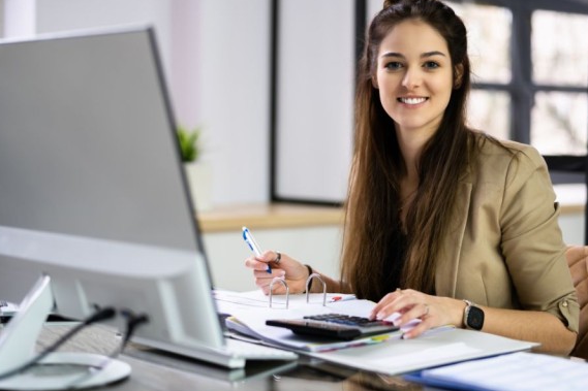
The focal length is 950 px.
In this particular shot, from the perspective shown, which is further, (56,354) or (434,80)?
(434,80)

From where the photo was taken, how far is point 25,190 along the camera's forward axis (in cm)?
114

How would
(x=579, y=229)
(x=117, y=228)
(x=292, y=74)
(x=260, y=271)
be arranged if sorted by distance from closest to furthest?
(x=117, y=228) < (x=260, y=271) < (x=579, y=229) < (x=292, y=74)

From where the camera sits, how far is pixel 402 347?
1294 millimetres

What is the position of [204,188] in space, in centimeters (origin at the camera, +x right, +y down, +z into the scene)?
(-33, -3, 353)

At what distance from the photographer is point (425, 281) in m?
1.72

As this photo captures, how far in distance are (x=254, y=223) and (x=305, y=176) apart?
0.52 meters

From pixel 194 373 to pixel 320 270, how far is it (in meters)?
2.37

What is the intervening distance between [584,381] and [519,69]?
78.8 inches

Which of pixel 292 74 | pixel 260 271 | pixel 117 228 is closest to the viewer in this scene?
pixel 117 228

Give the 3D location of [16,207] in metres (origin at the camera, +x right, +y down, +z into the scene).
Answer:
(-0.34, 0.01, 1.16)

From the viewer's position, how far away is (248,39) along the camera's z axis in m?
3.87

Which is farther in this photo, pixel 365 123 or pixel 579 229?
pixel 579 229

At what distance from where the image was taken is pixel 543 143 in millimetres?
2876

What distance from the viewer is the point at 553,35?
2823 mm

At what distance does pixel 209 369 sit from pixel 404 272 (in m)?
0.64

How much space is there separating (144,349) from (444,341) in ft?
1.38

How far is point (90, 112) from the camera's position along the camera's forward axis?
1.01 m

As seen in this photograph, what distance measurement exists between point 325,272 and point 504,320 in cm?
204

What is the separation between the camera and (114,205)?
1.02 m

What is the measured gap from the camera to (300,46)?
149 inches

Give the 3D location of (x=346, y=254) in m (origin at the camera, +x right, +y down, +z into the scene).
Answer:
(0.11, 0.12, 1.91)

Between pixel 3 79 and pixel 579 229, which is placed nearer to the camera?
pixel 3 79
